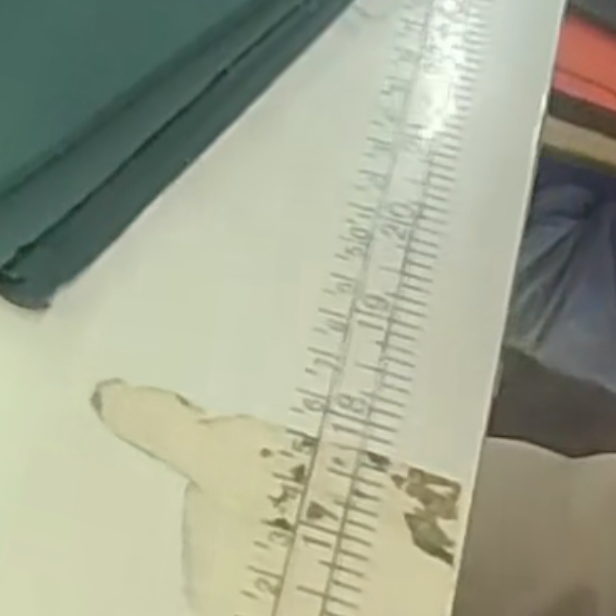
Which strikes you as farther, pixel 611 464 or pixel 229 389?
pixel 611 464

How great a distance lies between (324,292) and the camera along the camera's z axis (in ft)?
0.845

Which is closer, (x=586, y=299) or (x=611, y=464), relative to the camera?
(x=611, y=464)

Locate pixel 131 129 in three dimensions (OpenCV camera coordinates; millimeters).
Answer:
(-43, -44, 260)

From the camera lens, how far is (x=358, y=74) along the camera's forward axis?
286mm

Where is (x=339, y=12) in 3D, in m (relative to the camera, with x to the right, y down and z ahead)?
(0.009, -0.081, 0.296)

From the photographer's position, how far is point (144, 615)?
0.726 feet

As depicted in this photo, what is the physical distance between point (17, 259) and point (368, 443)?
89 mm

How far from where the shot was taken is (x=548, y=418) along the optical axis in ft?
2.582

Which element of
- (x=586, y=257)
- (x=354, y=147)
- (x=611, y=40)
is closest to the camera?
(x=354, y=147)

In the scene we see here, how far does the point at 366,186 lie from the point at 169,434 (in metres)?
0.081

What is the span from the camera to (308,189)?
0.880 ft

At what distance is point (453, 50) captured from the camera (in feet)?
0.968

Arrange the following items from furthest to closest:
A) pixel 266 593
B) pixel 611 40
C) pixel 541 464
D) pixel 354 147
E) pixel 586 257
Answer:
pixel 586 257, pixel 611 40, pixel 541 464, pixel 354 147, pixel 266 593

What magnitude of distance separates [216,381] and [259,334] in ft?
0.050

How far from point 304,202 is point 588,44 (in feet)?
1.185

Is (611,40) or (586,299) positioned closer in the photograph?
(611,40)

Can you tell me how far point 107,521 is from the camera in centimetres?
22.8

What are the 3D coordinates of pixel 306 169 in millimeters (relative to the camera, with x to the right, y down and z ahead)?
(-1, -35, 270)

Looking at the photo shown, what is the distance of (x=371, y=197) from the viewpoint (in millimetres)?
272

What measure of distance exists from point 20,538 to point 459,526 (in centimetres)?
9.3

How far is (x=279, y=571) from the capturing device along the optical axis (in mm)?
229
